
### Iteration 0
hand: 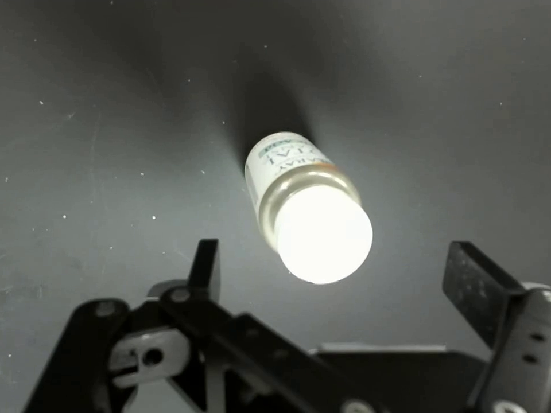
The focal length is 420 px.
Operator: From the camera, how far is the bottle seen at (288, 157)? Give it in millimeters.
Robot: Depth: 212mm.
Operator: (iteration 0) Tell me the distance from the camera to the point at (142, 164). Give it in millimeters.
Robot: About 263mm.
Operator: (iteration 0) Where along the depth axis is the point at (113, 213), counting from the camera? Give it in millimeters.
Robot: About 271mm.

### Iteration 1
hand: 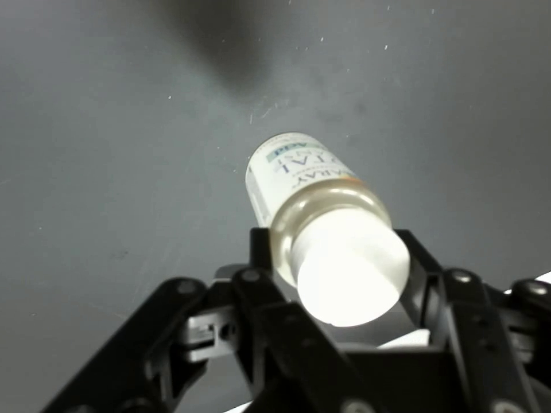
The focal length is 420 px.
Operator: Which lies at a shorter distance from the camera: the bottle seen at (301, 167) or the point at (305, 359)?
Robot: Going with the point at (305, 359).
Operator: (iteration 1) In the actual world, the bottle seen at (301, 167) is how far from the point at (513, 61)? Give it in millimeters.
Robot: It comes to 318mm.
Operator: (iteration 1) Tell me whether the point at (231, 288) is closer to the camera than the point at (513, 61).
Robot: Yes.
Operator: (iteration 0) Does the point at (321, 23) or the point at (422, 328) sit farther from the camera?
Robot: The point at (422, 328) is farther.
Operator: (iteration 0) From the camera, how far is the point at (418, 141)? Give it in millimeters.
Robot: The camera is 289mm from the point at (418, 141).
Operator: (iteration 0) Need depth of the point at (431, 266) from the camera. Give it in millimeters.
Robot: Depth: 329mm.
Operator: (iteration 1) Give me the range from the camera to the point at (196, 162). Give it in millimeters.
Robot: 390mm from the camera.
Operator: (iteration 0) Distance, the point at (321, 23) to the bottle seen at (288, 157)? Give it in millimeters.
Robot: Best guess: 94mm.
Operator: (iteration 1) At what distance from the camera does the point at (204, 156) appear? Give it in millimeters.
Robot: 388mm, roughly.
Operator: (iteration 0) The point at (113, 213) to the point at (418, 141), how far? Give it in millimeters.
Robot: roughly 208mm
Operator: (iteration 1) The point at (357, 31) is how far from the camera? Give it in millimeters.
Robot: I'd estimate 357mm.
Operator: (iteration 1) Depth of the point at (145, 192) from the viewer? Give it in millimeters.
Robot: That's 396mm.
